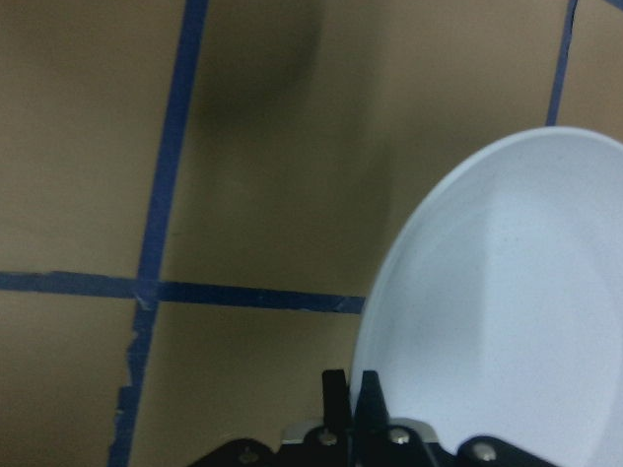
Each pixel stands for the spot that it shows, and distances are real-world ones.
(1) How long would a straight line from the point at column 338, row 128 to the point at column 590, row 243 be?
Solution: 13.5 cm
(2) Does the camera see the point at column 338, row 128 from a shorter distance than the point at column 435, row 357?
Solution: no
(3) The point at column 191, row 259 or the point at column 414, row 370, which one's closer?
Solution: the point at column 414, row 370
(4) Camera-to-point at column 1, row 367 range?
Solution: 19.1 cm
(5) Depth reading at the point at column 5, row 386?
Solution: 19.2 cm
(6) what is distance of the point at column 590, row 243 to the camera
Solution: 21.1 cm
